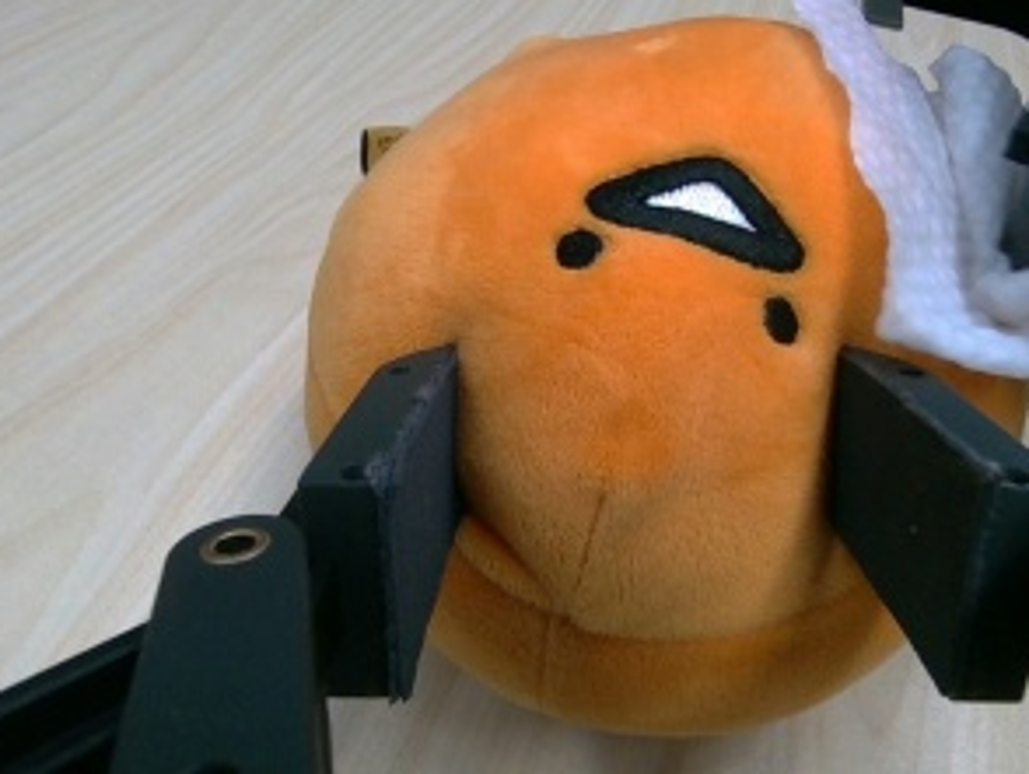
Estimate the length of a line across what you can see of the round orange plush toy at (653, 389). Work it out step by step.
Physical size ≈ 9.5 cm
Edges: (470, 87), (835, 689)
Size in pixels = √((835 - 470)² + (689 - 87)²) = 704 px
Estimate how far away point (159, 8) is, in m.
0.32
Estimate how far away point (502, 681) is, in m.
0.10
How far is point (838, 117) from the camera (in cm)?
9.6
